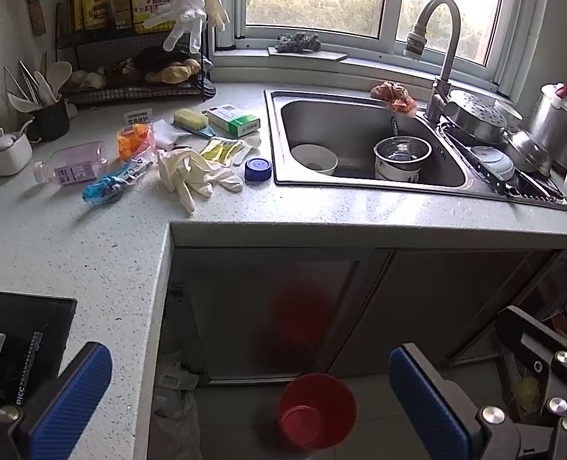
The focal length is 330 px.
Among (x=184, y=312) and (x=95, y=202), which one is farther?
(x=184, y=312)

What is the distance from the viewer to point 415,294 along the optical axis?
2.161 ft

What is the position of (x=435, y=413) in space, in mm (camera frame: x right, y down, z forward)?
(45, 51, 77)

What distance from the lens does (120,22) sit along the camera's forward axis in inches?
23.55

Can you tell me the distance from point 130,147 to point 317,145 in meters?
0.520

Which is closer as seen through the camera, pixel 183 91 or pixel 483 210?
pixel 483 210

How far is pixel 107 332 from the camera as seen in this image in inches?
12.15

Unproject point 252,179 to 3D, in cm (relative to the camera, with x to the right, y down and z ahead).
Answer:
(-4.8, -8.0, 51.0)

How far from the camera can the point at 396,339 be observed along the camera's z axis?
0.817 metres

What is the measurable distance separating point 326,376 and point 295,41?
3.001ft

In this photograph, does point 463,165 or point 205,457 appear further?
point 205,457

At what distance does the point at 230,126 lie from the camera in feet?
1.980

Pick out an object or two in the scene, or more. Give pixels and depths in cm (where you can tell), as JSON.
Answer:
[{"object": "blue wrapper", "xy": [114, 184], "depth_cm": 45.6}, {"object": "orange packet", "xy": [134, 140], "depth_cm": 49.7}, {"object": "clear pink-labelled bottle", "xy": [71, 162]}, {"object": "green-white box", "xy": [234, 119], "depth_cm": 60.8}, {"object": "blue cap", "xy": [258, 170], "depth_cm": 50.3}, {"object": "red bucket", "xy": [315, 410], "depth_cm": 93.4}]

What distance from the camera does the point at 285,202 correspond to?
1.582 ft

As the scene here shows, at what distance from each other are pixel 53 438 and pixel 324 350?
2.693 ft

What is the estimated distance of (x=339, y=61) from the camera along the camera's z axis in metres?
0.817

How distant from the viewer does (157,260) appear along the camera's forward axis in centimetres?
38.7

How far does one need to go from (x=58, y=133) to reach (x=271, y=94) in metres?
0.519
